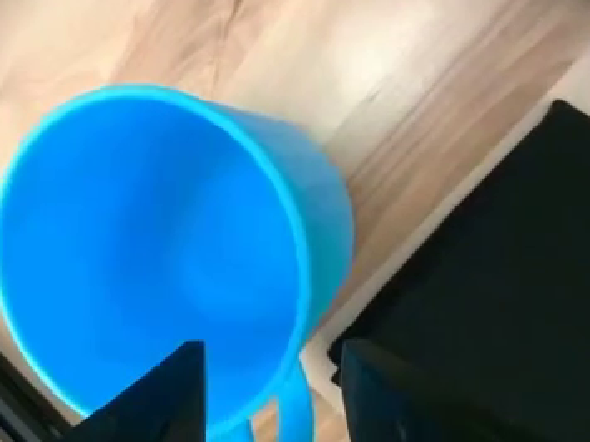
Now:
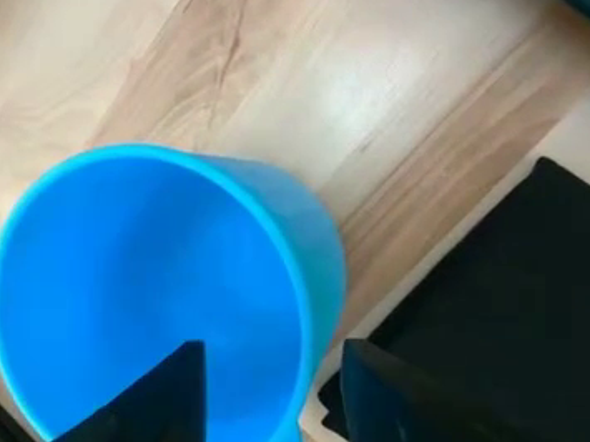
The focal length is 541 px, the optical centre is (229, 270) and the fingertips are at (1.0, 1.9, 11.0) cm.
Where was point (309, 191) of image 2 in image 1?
[316, 145]
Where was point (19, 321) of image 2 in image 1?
[22, 272]
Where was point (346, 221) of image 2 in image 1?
[355, 174]
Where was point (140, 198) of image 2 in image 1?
[143, 151]
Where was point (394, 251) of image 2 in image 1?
[404, 203]
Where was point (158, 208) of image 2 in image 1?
[163, 163]
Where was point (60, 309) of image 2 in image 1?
[64, 262]
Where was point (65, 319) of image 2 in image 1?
[69, 272]
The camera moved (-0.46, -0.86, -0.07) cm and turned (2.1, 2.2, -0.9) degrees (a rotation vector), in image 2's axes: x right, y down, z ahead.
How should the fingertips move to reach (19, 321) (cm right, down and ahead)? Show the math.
Same point in image 1: (22, 272)
Lens distortion: small
With the camera's turn undone = (22, 272) rotated by (-2.1, -2.2, 0.9) degrees = (-3, 289)
Shift in y = 289 − 321 = -32 px
Pixels from centre = 289 − 270 = 19 px
Depth = (focal length × move down − pixels from centre × move ahead) / shift = (541 × (-0.86) − 19 × (-0.07)) / (-32) = (-465.26 − (-1.33)) / (-32) = -463.93 / (-32) = 14.5 cm
Right of the camera = (x − centre x) × depth / focal length = (19 − 229) × 14.5 / 541 = -5.6 cm
Down from the camera = (y − centre y) × depth / focal length = (321 − 270) × 14.5 / 541 = 1.4 cm
Offset = (right, down, depth) − fingertips = (-5.6, 1.4, 14.5) − (1.0, 1.9, 11.0) = (-6.6, -0.5, 3.5) cm
Between the fingers? no
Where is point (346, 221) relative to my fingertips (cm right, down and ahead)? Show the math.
Same point in image 1: (355, 174)
Lens distortion: small
With the camera's turn undone = (355, 174) rotated by (-2.1, -2.2, 0.9) degrees = (334, 197)
Shift in y = 197 − 221 = -24 px
Pixels from centre = 197 − 270 = -73 px
Depth = (focal length × move down − pixels from centre × move ahead) / shift = (541 × (-0.86) − (-73) × (-0.07)) / (-24) = (-465.26 − 5.11) / (-24) = -470.37 / (-24) = 19.6 cm
Right of the camera = (x − centre x) × depth / focal length = (346 − 229) × 19.6 / 541 = 4.2 cm
Down from the camera = (y − centre y) × depth / focal length = (221 − 270) × 19.6 / 541 = -1.8 cm
Offset = (right, down, depth) − fingertips = (4.2, -1.8, 19.6) − (1.0, 1.9, 11.0) = (3.2, -3.7, 8.6) cm
Between the fingers? no
